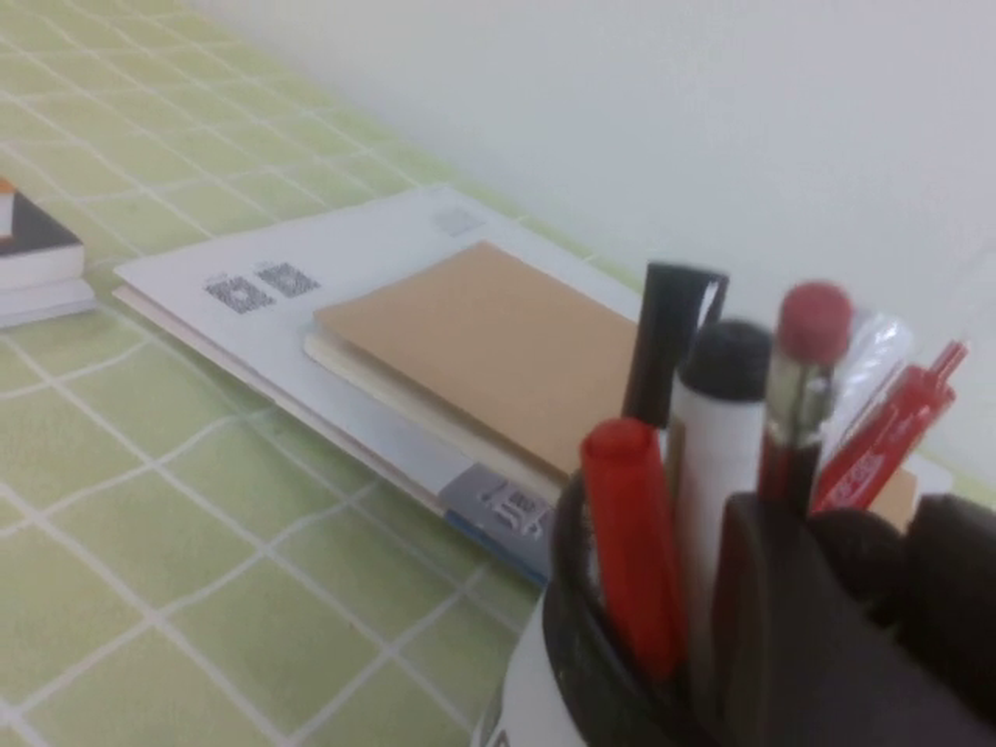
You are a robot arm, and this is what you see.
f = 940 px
In real life, the red marker at (620, 452) is about 0.040 m long.
The width of the red marker at (620, 452) is 0.012 m.
In this image, the depth of the red marker at (620, 452) is roughly 0.146 m.
